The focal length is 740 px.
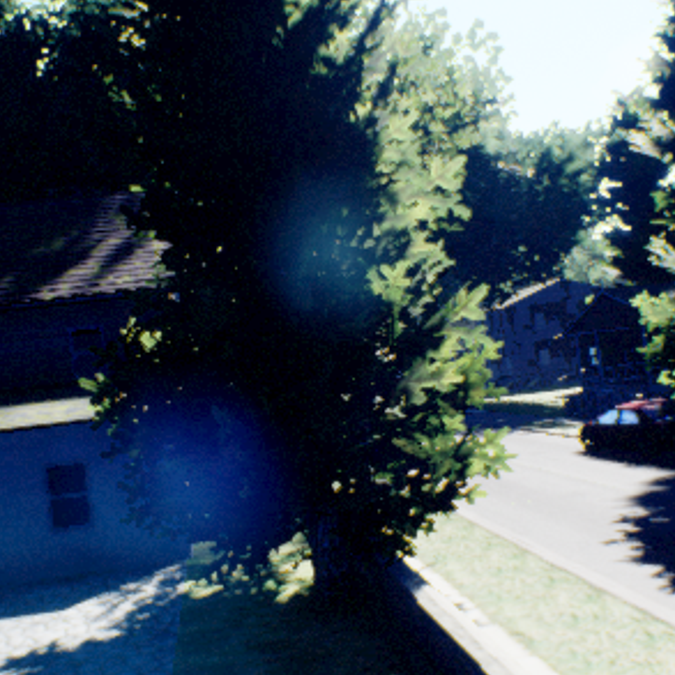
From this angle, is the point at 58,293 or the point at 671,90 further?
the point at 671,90

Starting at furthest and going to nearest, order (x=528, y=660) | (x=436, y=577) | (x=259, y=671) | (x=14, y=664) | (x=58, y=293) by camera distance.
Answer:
(x=58, y=293) > (x=436, y=577) > (x=14, y=664) > (x=259, y=671) > (x=528, y=660)

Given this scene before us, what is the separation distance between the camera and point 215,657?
10287 mm

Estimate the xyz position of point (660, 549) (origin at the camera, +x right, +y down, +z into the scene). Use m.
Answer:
(5.68, 3.80, 13.64)

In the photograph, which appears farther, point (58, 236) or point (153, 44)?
point (58, 236)

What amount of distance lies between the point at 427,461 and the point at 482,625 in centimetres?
241

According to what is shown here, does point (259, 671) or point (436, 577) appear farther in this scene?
point (436, 577)

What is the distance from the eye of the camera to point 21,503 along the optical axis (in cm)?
1596

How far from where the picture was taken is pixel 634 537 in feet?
47.9

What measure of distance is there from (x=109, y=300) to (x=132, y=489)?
35.4 ft

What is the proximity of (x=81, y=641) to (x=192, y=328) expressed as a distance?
5.40 m

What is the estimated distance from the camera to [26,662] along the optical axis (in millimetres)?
10759

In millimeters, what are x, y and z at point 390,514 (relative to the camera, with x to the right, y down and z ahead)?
(777, 2759, 11463)

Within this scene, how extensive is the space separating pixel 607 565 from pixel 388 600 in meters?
4.05

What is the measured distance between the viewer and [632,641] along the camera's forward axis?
9352 mm

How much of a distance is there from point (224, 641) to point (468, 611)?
3665 mm

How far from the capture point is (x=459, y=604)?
1133 cm

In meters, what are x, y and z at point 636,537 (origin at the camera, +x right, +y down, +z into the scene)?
(5.65, 3.85, 14.57)

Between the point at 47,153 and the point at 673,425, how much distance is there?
25.4m

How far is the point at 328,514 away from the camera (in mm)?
11833

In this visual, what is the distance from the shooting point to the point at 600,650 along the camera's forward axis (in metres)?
9.15

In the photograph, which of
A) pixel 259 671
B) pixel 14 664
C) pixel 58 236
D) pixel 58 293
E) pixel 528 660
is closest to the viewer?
pixel 528 660

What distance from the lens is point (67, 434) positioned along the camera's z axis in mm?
16186
